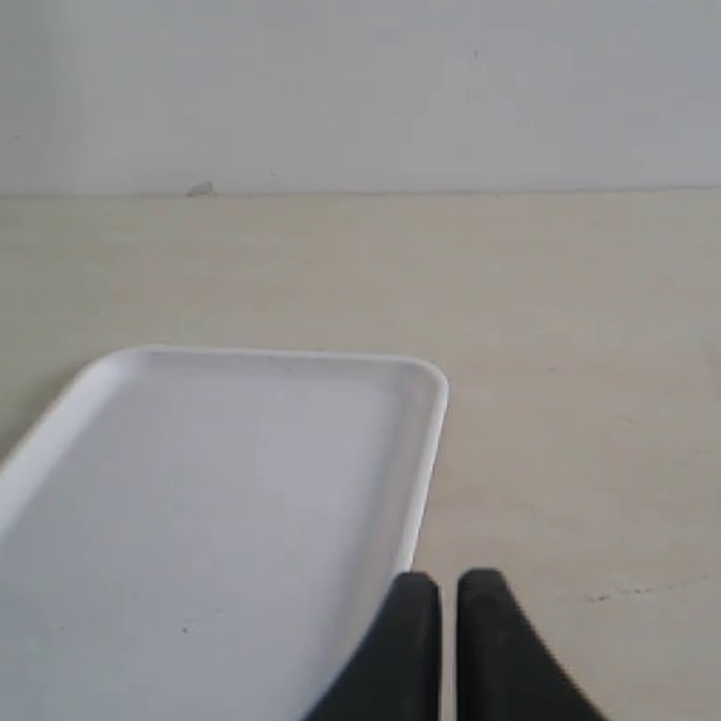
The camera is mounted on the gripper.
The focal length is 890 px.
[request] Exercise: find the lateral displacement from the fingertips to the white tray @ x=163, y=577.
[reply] 11.9 centimetres left.
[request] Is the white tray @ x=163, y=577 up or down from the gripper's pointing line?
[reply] Down.
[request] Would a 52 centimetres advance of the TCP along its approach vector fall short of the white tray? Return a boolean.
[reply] False
